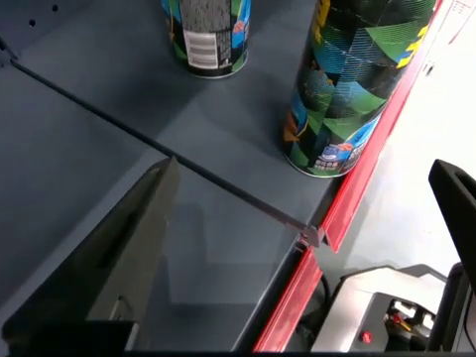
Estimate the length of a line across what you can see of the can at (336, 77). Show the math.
Real size ≈ 5.4 cm
Endpoints: (300, 67), (391, 93)
Size in the image = √((391 − 300)² + (93 − 67)²) = 95 px
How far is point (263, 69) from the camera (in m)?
0.306
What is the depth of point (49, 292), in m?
0.071
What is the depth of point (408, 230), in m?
1.194
